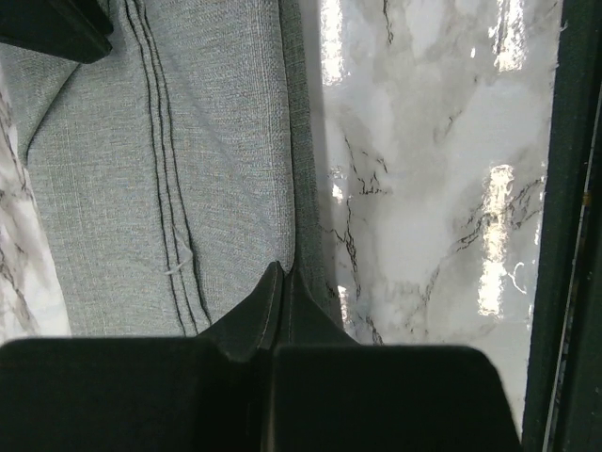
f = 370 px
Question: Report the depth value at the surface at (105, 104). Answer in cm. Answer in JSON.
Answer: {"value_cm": 18.0}

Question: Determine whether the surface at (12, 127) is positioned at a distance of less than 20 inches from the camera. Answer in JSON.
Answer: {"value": true}

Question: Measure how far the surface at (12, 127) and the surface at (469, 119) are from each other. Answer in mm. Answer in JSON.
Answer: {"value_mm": 241}

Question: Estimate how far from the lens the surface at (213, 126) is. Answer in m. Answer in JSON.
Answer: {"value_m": 0.163}

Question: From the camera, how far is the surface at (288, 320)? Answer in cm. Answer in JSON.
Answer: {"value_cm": 8.9}

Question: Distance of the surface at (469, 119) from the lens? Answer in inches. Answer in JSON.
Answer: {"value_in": 5.8}

